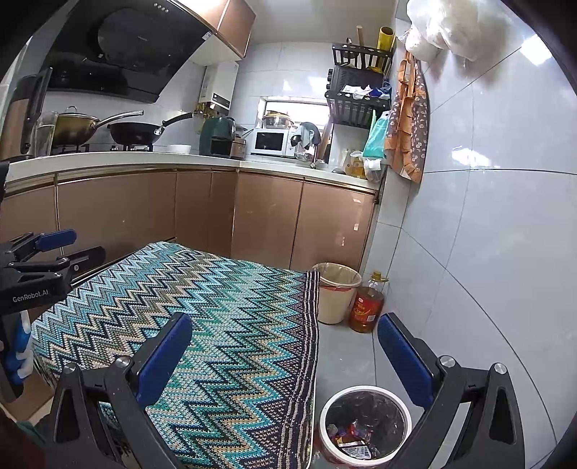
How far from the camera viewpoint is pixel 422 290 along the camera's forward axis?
662mm

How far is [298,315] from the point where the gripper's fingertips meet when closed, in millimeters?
363

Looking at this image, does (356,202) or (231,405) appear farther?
(356,202)

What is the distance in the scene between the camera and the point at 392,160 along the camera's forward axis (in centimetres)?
92.7

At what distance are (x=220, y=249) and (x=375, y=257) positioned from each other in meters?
0.972

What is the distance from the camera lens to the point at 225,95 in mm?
1561

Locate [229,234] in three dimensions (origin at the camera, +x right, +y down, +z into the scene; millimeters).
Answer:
(-388, -115, 1508)

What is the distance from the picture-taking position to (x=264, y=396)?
270 millimetres

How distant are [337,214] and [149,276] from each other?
109.5cm

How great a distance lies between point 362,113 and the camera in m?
1.248

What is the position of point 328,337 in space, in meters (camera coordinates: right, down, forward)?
(0.230, 0.455, 1.094)

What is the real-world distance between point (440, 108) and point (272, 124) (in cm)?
152.9

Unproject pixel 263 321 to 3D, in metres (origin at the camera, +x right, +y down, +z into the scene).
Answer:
(-0.045, 0.146, 0.441)

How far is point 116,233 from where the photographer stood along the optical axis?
61.0 centimetres

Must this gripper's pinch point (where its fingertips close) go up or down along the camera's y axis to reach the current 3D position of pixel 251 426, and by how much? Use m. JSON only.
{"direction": "down", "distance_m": 0.190}

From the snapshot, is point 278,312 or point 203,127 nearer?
point 278,312

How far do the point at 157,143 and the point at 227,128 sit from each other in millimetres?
518

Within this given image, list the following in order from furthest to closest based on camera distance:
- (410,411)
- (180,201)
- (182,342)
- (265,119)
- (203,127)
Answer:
(265,119) → (203,127) → (180,201) → (410,411) → (182,342)

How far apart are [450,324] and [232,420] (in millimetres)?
529

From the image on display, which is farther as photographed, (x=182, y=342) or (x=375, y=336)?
(x=375, y=336)

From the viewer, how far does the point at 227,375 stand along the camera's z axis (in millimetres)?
295

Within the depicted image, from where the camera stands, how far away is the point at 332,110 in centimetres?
132.5

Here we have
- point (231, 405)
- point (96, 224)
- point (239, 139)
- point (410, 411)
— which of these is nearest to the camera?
point (231, 405)

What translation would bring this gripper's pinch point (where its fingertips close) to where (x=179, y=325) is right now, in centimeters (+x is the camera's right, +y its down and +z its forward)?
(-5.3, 0.0, -3.4)

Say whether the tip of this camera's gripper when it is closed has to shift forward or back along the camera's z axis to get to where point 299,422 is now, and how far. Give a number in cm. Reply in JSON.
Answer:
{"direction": "forward", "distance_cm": 10.3}

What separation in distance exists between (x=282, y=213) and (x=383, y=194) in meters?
0.640

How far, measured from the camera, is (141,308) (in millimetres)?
393
